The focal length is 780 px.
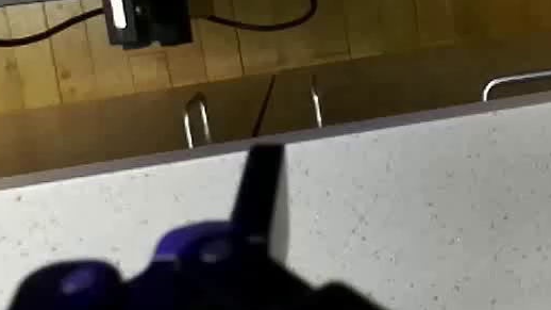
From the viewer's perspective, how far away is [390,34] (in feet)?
4.100

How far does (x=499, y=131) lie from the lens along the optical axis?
0.394 metres

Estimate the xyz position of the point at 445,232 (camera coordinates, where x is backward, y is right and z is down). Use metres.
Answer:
(-0.407, 0.090, 0.041)

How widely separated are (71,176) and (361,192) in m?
0.148

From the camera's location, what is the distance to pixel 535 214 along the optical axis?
403 millimetres

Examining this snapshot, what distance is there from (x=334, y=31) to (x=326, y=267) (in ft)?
2.892

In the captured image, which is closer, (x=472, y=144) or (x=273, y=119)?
(x=472, y=144)

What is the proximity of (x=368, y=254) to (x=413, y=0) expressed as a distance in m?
0.898

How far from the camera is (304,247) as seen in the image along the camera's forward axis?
0.410 meters

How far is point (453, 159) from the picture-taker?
1.308 ft

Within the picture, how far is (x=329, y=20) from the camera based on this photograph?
1248mm

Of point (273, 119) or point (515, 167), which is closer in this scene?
point (515, 167)

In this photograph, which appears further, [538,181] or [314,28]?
[314,28]

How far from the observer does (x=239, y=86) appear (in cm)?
104.9

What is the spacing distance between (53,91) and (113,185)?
3.048ft

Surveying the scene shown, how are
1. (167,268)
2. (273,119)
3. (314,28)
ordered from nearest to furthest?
(167,268), (273,119), (314,28)

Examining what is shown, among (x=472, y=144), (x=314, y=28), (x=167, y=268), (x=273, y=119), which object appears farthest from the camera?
(x=314, y=28)

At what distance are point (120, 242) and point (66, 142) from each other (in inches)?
14.87

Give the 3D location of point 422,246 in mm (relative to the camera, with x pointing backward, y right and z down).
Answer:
(-409, 78, 48)

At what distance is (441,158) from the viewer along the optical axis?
1.308ft

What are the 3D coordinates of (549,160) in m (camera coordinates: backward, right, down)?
(-0.397, 0.144, 0.003)

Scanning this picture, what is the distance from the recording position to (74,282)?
0.367ft

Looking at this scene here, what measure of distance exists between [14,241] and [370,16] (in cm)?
91.9
